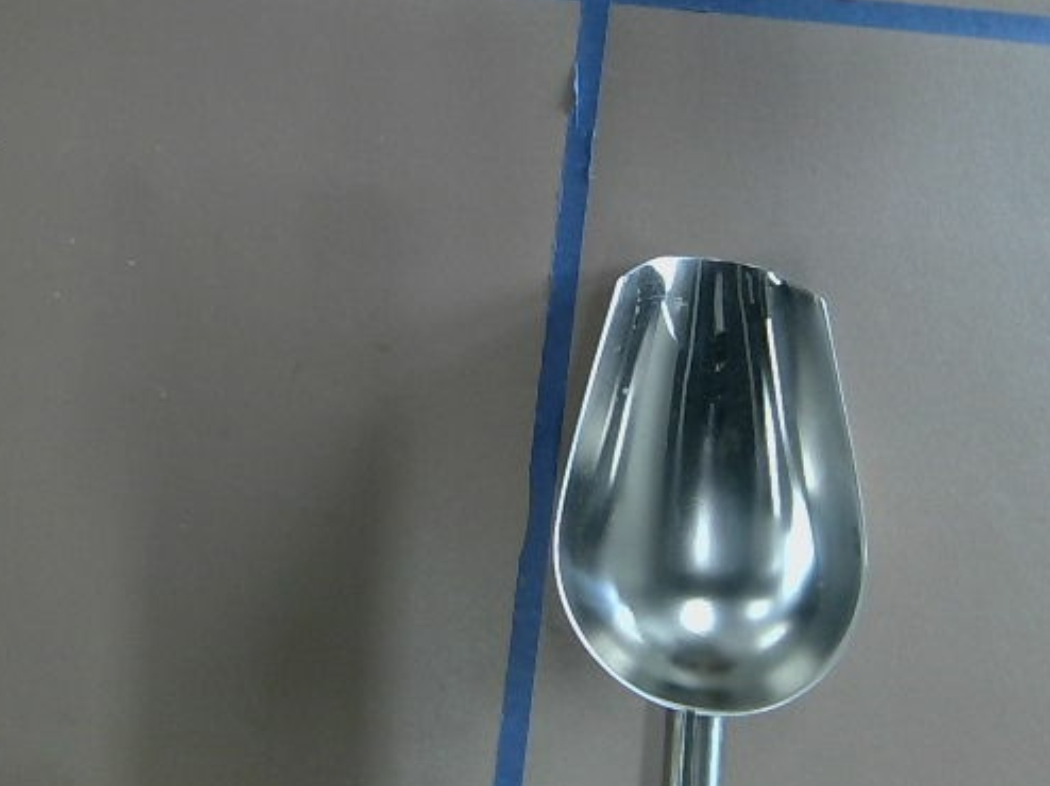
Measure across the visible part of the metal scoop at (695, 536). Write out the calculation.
Actual span ~ 10.2 cm
Opposite edges: (555, 536), (864, 536)
Span in the image = 864 - 555 = 309 px
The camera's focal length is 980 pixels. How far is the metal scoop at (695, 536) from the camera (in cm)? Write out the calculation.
Distance from the camera = focal length * actual span / span in the image = 980 * 10.2 / 309 = 32.3 cm
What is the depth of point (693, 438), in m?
0.34
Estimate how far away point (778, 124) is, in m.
0.35
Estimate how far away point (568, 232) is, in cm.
35.4
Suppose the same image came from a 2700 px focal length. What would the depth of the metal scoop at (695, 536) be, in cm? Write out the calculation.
Distance from the camera = focal length * actual span / span in the image = 2700 * 10.2 / 309 = 89.1 cm
